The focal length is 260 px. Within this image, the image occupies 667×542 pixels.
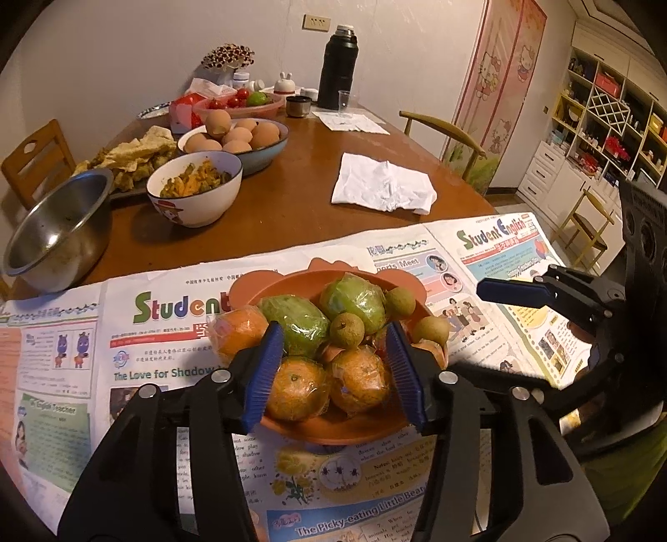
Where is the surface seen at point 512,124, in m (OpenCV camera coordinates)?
(1.537, -1.210, 1.547)

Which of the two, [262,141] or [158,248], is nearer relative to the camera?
[158,248]

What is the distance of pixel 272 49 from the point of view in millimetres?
733

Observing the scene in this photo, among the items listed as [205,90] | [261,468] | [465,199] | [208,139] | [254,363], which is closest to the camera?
[254,363]

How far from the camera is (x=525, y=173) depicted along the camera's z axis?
88.42 inches

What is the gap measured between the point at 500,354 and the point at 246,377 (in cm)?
23.2

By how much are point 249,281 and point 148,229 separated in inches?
7.03

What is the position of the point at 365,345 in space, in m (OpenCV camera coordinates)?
(0.022, 0.054, 0.169)

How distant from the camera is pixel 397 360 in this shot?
10.0cm

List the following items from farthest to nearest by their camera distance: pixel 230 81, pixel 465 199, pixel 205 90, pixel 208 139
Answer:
pixel 230 81
pixel 205 90
pixel 465 199
pixel 208 139

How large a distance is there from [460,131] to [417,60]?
47.5 cm

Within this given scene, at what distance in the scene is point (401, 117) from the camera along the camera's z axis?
122.6 centimetres

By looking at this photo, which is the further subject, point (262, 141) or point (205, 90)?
point (205, 90)

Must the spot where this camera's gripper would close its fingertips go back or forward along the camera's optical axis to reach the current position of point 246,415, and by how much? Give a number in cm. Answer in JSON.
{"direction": "back", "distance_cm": 6.6}

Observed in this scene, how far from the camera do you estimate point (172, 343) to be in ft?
0.541

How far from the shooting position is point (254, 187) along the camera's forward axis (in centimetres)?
33.3

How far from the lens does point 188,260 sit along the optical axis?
230 millimetres

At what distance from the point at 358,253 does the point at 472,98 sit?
1745 mm

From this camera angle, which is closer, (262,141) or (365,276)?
(365,276)

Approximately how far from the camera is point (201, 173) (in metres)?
0.274

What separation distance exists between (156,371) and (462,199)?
48.4cm

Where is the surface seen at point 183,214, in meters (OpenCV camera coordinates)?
(-0.149, -0.051, 0.222)

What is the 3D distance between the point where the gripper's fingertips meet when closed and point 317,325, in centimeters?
3.2

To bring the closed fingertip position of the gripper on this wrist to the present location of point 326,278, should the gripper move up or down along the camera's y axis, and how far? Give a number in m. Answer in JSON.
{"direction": "up", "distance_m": 0.025}

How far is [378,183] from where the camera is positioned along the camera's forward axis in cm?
37.6

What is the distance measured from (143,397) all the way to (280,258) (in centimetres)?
18.9

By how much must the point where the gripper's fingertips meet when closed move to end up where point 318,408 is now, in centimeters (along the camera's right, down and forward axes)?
(-0.8, 4.8, 0.3)
